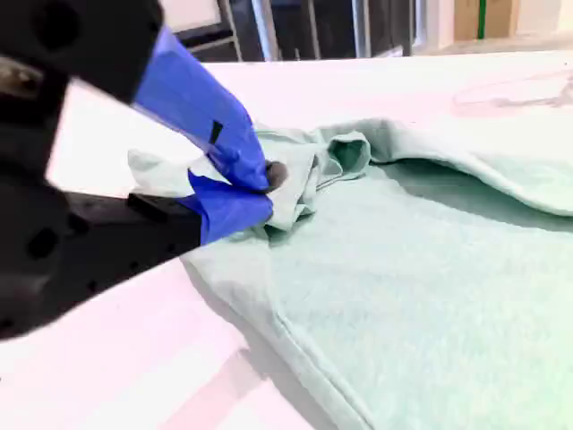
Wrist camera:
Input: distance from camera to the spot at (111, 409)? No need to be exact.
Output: 0.13 metres
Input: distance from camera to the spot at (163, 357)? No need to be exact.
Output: 0.14 metres
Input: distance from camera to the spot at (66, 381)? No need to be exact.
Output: 0.14 metres
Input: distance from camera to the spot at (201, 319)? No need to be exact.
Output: 0.15 metres
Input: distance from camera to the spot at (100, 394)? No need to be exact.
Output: 0.13 metres
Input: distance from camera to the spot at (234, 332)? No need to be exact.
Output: 0.14 metres
